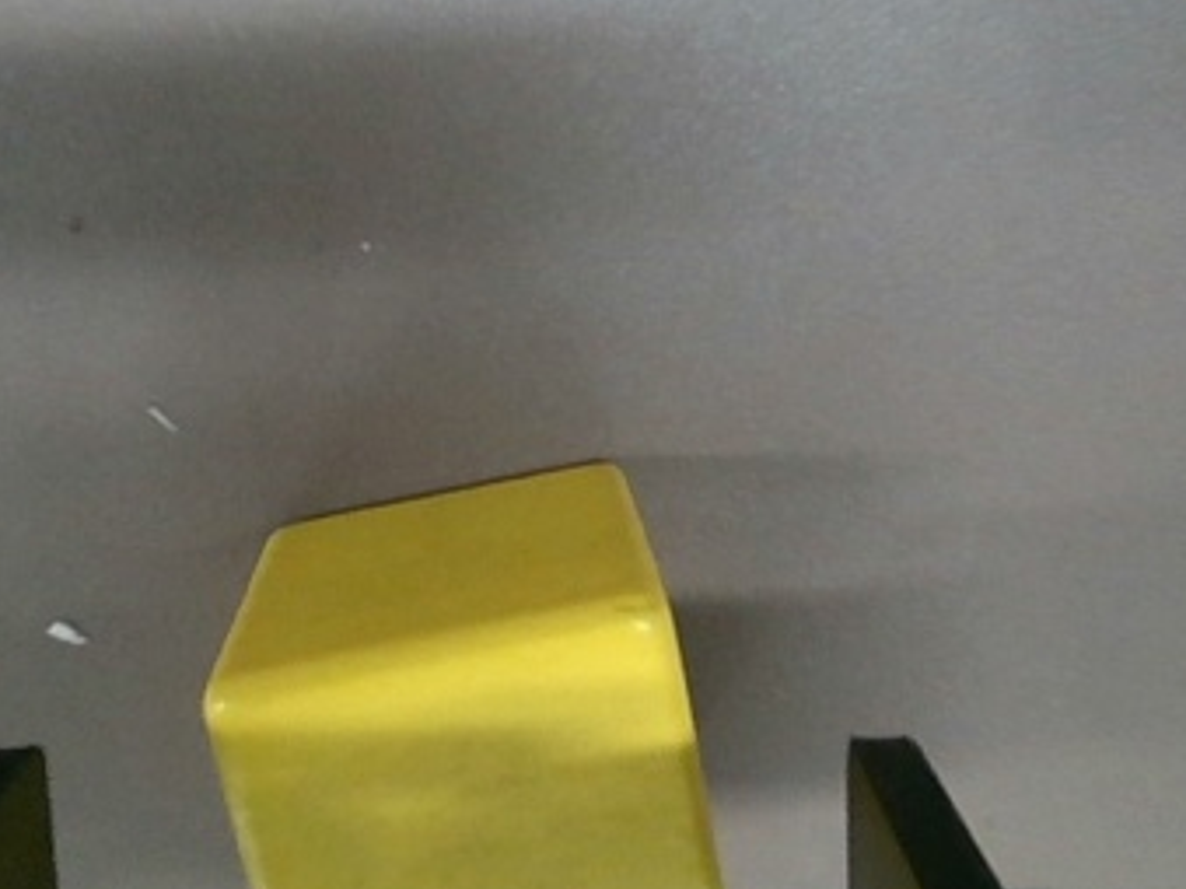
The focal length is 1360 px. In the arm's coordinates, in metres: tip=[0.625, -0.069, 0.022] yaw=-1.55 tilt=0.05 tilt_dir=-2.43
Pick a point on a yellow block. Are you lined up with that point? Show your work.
Yellow block: pixel (463, 813)
Spot straight below the gripper: (451, 767)
Offset right in the picture ≈ 0.002 m
Offset up in the picture ≈ 0.004 m
Picture right, in the arm's axes = (cos(yaw), sin(yaw)) = (cos(-1.55), sin(-1.55)) = (0.021, -1.000)
Picture up, in the arm's axes = (-sin(yaw), cos(yaw)) = (1.000, 0.021)
Move = offset right × picture right + offset up × picture up = 0.002 × (0.021, -1.000) + 0.004 × (1.000, 0.021) = (0.004, -0.002) m
New position = tip + move = (0.625, -0.069) + (0.004, -0.002) = (0.629, -0.071) m
Length of the move = √(0.004² + (-0.002)²) = 0.004 m
Lined up (within 0.02 m)? 0.004 < 0.02, so yes
